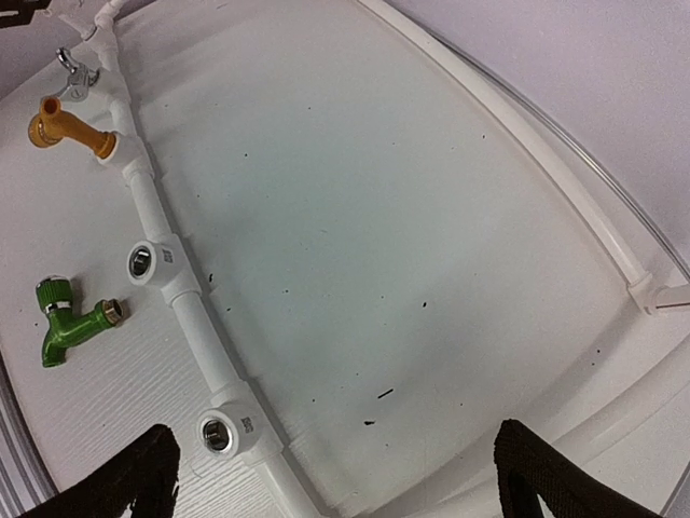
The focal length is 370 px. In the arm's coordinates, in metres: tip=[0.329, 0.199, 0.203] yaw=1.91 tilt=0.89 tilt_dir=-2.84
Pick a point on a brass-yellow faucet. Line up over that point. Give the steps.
Brass-yellow faucet: pixel (54, 124)
Going straight down, the gripper lands at: (329, 428)
Gap right in the image ~ -0.252 m
Gap up in the image ~ 0.225 m
Image right, in the arm's axes = (cos(yaw), sin(yaw)) = (cos(1.91), sin(1.91)) = (-0.333, 0.943)
Image up, in the arm's axes = (-sin(yaw), cos(yaw)) = (-0.943, -0.333)
Move = gap right * image right + gap up * image up = -0.252 * (-0.333, 0.943) + 0.225 * (-0.943, -0.333) = (-0.128, -0.313) m
Target = tip + move = (0.329, 0.199) + (-0.128, -0.313) = (0.201, -0.114) m
Distance to move = sqrt((-0.128)**2 + (-0.313)**2) = 0.338 m
Lined up already (within 0.02 m)? 0.338 >= 0.02, so no
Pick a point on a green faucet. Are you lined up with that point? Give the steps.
Green faucet: pixel (68, 331)
Going straight down, the gripper lands at: (329, 428)
Gap right in the image ~ -0.247 m
Gap up in the image ~ 0.065 m
Image right, in the arm's axes = (cos(yaw), sin(yaw)) = (cos(1.91), sin(1.91)) = (-0.333, 0.943)
Image up, in the arm's axes = (-sin(yaw), cos(yaw)) = (-0.943, -0.333)
Move = gap right * image right + gap up * image up = -0.247 * (-0.333, 0.943) + 0.065 * (-0.943, -0.333) = (0.021, -0.255) m
Target = tip + move = (0.329, 0.199) + (0.021, -0.255) = (0.350, -0.056) m
Distance to move = sqrt(0.021**2 + (-0.255)**2) = 0.256 m
Lined up (within 0.02 m)? 0.256 >= 0.02, so no
